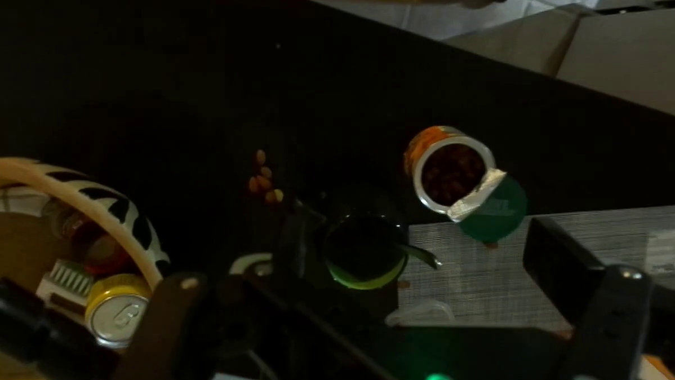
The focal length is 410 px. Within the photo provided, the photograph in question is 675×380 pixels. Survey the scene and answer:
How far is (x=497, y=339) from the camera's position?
0.300ft

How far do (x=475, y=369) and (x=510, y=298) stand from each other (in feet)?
1.75

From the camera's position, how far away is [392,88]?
0.46 meters

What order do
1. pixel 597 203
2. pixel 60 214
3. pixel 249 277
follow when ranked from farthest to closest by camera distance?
pixel 597 203
pixel 60 214
pixel 249 277

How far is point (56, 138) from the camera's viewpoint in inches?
18.59

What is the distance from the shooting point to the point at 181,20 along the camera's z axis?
0.43m

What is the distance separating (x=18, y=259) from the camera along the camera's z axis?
17.23 inches

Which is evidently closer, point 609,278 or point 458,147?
point 609,278

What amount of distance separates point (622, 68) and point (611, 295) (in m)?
0.64

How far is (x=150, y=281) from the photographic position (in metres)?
0.36

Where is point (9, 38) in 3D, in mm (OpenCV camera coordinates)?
(-347, -160, 435)

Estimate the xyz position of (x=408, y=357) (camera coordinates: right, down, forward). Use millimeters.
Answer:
(13, 30, 75)

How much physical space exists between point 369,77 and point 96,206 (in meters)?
0.30

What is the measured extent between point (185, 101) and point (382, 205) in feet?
0.82

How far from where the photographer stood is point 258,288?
107 millimetres

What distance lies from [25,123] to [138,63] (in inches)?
5.97

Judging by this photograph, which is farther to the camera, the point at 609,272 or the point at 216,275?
the point at 216,275

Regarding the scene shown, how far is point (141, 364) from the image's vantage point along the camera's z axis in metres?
0.08

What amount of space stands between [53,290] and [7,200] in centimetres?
10.2

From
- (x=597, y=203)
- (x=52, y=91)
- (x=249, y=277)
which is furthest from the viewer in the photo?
(x=597, y=203)

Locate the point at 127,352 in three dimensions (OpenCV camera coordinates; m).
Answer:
(-0.042, 0.033, 0.084)

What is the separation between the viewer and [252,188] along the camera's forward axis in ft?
1.63

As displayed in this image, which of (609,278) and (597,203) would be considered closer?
(609,278)
